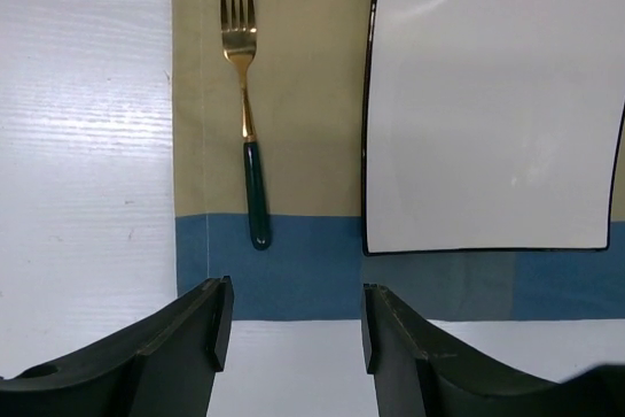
Operator: Is the closest approach of the TCP's axis to the fork at (245, 110) within 4 centimeters? Answer in JSON.
Robot: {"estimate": false}
